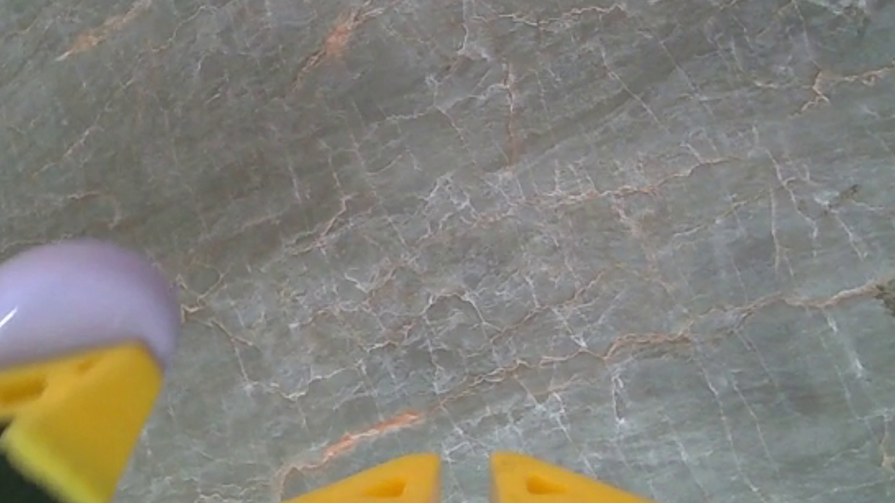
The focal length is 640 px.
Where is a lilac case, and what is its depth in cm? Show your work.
Pixel: (68, 306)
Endpoints: (65, 240), (68, 352)
Size in the image = sqrt((68 - 65)**2 + (352 - 240)**2) = 112 px
True size ~ 2.8 cm
Distance from the camera = focal length * true size / size in the image = 640 * 2.8 / 112 = 16.0 cm
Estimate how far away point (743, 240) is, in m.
0.22
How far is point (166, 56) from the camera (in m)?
0.33
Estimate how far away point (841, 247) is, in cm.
20.8
